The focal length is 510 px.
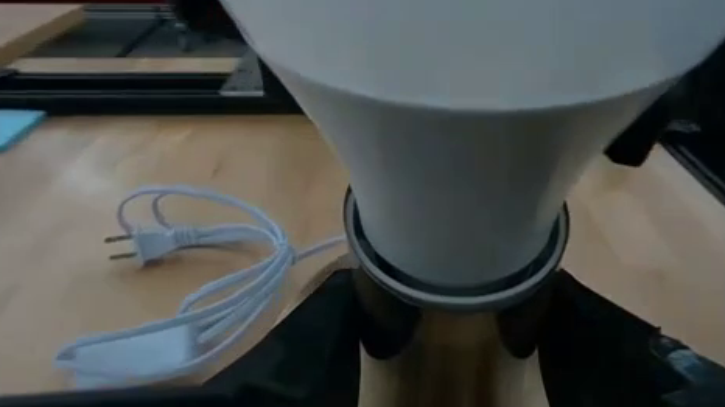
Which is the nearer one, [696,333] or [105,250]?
[696,333]

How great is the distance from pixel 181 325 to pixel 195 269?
0.207ft

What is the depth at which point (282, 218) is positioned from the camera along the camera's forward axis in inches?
14.85

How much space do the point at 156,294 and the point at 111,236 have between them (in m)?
0.08

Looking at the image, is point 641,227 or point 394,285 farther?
point 641,227

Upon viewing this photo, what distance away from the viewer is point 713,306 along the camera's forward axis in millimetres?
294

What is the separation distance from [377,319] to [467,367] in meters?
0.02

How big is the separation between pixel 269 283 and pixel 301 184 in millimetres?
126

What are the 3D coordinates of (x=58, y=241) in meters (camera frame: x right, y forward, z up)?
(-0.206, 0.358, -0.026)

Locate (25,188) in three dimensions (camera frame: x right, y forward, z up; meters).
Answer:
(-0.264, 0.416, 0.012)

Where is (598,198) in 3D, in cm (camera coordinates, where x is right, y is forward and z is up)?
(19.2, 39.5, 0.4)

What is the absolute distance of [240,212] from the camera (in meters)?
0.39

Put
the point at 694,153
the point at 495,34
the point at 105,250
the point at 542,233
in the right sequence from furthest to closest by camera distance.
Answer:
1. the point at 694,153
2. the point at 105,250
3. the point at 542,233
4. the point at 495,34

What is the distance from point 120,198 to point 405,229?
0.38 metres

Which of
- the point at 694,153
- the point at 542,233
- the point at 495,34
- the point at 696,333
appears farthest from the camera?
the point at 694,153

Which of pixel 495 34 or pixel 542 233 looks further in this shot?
pixel 542 233

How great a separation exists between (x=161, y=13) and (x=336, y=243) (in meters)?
3.07

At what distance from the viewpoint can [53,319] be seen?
29.9 cm

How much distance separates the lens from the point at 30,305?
308 mm

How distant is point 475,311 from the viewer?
78 mm

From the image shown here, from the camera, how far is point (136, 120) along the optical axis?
51.9 centimetres

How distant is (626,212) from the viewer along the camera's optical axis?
380 mm

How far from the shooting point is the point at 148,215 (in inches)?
15.11
